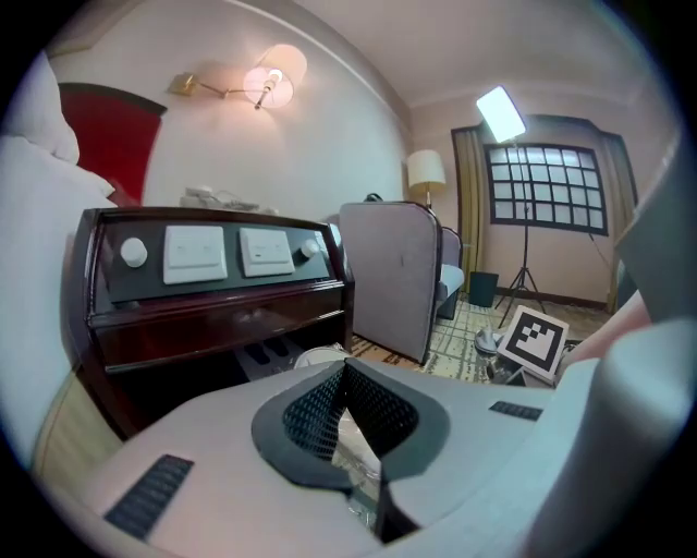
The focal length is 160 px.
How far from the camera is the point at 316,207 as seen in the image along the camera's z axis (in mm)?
915

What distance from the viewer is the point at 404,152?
5.761 ft

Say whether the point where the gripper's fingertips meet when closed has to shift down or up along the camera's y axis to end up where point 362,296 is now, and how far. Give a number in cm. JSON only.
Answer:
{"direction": "down", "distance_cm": 5.2}

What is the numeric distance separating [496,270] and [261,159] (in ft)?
8.782

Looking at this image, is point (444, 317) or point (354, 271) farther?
point (444, 317)

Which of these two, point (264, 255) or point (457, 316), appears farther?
point (457, 316)

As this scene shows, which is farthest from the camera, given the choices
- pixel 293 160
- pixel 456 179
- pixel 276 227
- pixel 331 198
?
pixel 456 179

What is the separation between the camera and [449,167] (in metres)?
1.737

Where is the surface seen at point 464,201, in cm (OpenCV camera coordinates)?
(151.9, -94.1, 171.0)

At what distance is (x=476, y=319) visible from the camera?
102.8 cm

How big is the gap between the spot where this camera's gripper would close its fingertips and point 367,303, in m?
0.686

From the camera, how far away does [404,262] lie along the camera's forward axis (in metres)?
0.622

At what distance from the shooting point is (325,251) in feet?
1.238

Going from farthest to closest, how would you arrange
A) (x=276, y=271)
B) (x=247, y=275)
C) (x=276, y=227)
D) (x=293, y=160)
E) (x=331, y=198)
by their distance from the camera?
(x=331, y=198), (x=293, y=160), (x=276, y=227), (x=276, y=271), (x=247, y=275)

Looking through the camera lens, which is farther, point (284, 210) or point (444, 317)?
point (444, 317)

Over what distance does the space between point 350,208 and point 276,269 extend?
654 mm

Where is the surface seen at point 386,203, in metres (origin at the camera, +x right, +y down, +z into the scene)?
(0.179, -0.309, 0.661)

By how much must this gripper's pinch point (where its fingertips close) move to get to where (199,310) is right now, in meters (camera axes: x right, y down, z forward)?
(-0.198, -0.008, 0.065)

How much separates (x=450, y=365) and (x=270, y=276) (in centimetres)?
75.2

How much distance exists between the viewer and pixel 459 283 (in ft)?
2.720

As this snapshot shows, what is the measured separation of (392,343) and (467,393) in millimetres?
704

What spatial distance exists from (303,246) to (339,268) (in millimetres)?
102

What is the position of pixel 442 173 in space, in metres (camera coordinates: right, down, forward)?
(1.104, -1.140, 1.516)

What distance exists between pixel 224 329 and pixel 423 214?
65.0 cm

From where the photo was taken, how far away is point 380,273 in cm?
71.2

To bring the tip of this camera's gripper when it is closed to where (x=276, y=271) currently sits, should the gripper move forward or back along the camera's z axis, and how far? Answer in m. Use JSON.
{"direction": "forward", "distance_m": 0.160}

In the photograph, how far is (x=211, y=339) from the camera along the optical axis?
18.8cm
